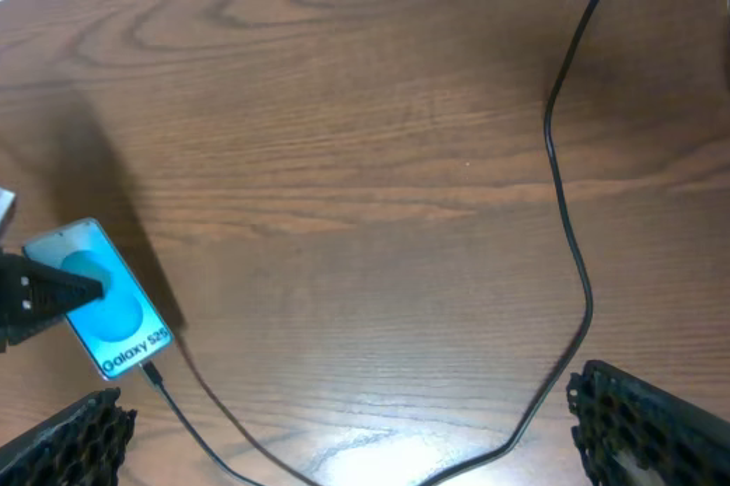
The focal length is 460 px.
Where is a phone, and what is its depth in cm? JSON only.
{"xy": [121, 329], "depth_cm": 41.2}
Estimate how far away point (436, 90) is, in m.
0.40
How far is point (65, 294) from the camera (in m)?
0.38
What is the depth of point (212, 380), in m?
0.44
